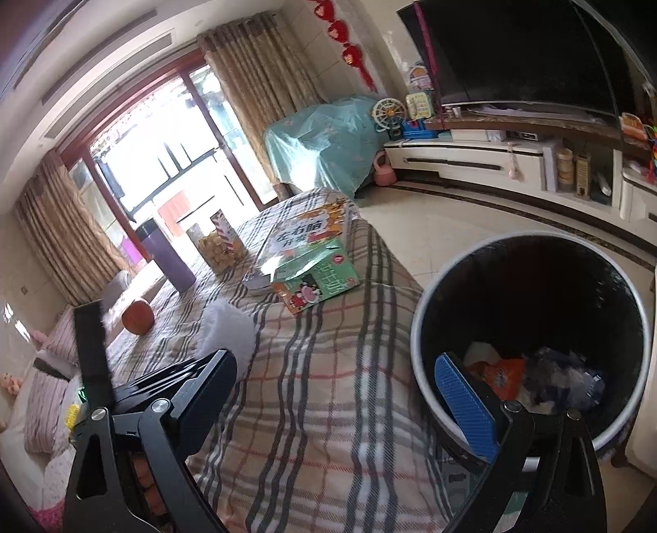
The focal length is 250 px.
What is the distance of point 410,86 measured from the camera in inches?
54.15

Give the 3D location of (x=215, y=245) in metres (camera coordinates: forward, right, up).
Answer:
(0.475, -0.241, 0.074)

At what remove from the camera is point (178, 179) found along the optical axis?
10.231 ft

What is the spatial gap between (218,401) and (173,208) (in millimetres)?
4122

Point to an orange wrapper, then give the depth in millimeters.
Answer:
(500, 376), 200 millimeters

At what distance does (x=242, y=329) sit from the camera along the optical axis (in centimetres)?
25.3

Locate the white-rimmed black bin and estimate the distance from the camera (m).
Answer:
(419, 328), 0.178 m

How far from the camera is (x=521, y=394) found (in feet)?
0.571

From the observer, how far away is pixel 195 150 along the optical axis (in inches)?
121.38

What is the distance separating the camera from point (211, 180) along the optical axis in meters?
3.386

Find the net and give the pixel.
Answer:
(226, 328)

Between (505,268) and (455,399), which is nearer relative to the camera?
(455,399)

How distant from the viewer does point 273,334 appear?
0.271 meters

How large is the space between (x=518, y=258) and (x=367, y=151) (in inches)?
67.59

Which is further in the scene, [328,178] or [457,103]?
[328,178]

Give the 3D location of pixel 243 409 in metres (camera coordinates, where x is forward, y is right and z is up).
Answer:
(0.216, -0.089, -0.126)

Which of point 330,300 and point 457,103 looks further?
point 457,103

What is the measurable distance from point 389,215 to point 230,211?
9.925ft

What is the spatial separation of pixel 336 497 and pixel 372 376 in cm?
9.4

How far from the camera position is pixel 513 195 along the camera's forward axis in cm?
101.2
